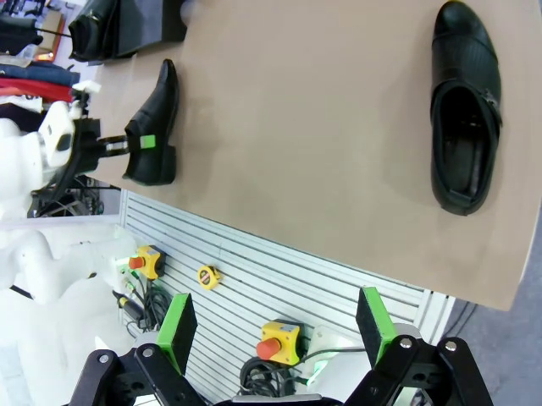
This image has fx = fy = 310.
Does pixel (259,328) sit beyond the 0.4 m mark from the camera? Reply YES or NO.
YES
Does pixel (87,208) sit beyond the 7 m mark from the camera? Reply YES or NO.
NO
Does pixel (141,35) sit beyond the 1 m mark from the camera? Reply YES or NO.
NO
Does pixel (46,73) sit beyond the 2.7 m mark from the camera? Reply YES or NO.
NO
Does pixel (246,320) sit beyond the 0.4 m mark from the camera? Reply YES or NO.
YES
Does pixel (412,286) sit beyond the 0.2 m mark from the camera? Reply YES or NO.
YES
Depth estimate for pixel (488,320), please. Roughly is fine.
0.99 m
Estimate the real-world distance between pixel (259,328) and pixel (488,320). Roughly is fine.
0.99 m
